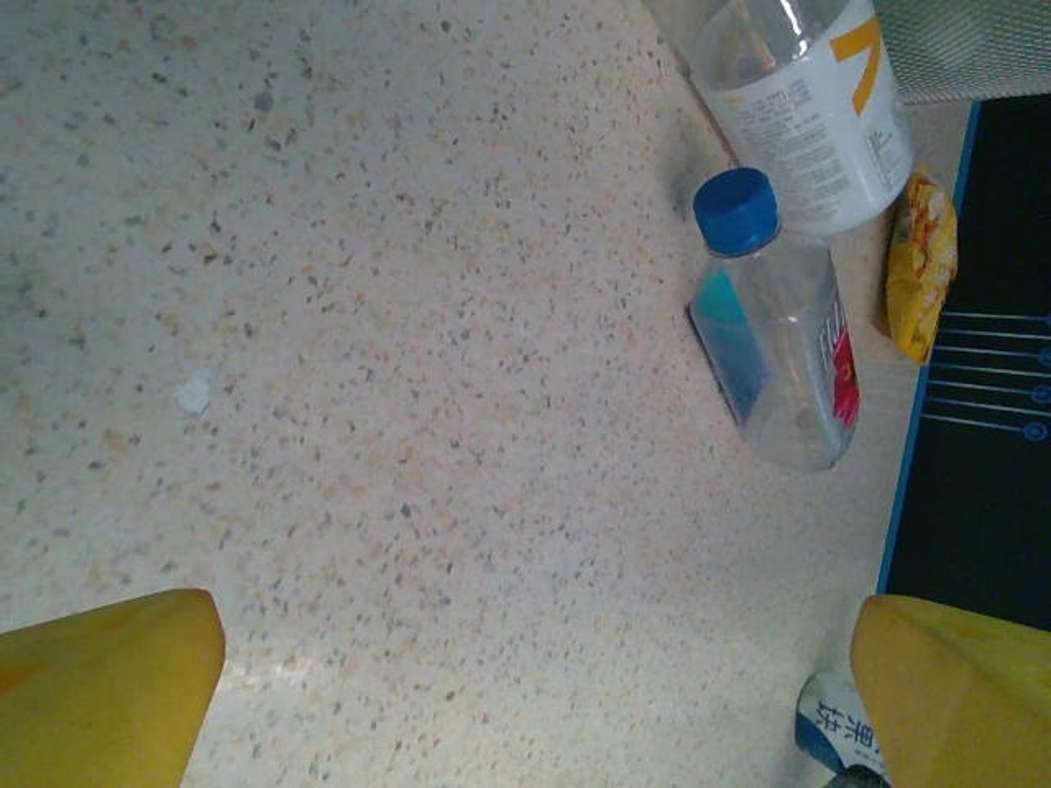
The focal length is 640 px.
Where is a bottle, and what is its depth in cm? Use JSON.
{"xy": [767, 319], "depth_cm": 26.5}
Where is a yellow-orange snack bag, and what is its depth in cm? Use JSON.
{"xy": [922, 270], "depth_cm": 47.0}
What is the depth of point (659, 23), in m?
0.248
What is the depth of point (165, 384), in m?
0.143
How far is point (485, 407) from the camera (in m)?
0.214
